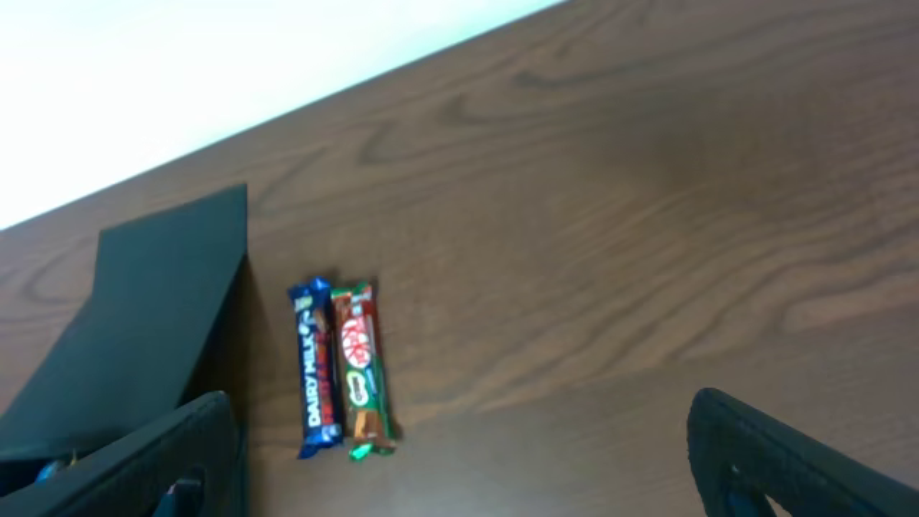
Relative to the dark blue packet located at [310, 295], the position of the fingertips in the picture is lower.
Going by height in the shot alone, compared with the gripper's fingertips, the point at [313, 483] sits lower.
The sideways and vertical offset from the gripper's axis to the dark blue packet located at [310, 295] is 0.13 m left and 0.13 m down.
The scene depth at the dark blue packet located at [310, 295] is 0.41 m.
